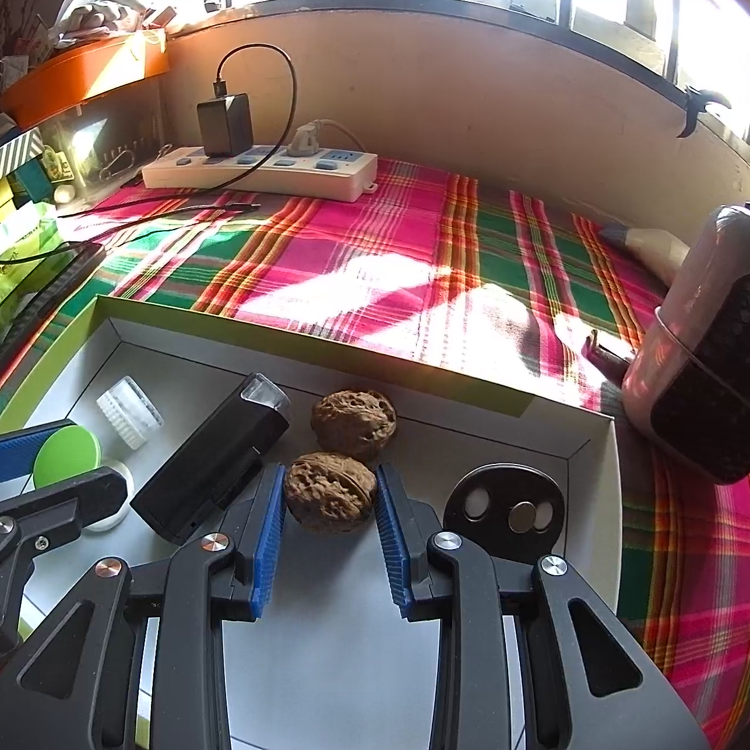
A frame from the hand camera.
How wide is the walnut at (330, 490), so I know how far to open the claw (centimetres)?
2.8
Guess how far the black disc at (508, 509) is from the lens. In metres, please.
0.102
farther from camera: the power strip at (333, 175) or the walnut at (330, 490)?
power strip
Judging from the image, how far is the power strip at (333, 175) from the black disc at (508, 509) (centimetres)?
26.9
